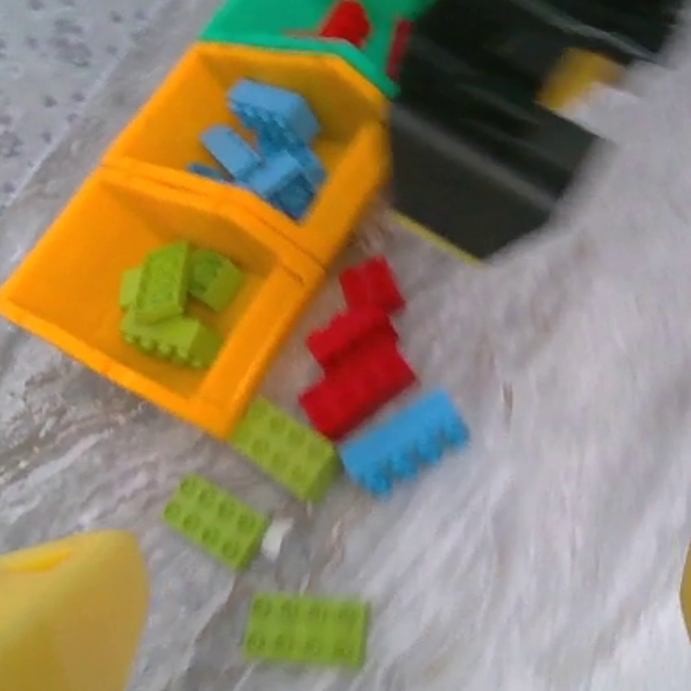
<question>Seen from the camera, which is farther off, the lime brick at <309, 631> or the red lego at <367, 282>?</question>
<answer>The red lego is the farther one.</answer>
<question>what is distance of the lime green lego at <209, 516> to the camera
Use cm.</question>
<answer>39.3 centimeters, roughly.</answer>
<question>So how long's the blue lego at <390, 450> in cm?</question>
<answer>Approximately 6.3 centimeters.</answer>
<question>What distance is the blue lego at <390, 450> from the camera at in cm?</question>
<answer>Its depth is about 35.4 centimeters.</answer>
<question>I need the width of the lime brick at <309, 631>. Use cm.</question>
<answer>roughly 3.0 centimeters</answer>
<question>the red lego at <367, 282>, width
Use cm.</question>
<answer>About 3.1 centimeters.</answer>
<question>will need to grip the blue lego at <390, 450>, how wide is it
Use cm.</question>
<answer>Maybe 3.2 centimeters.</answer>
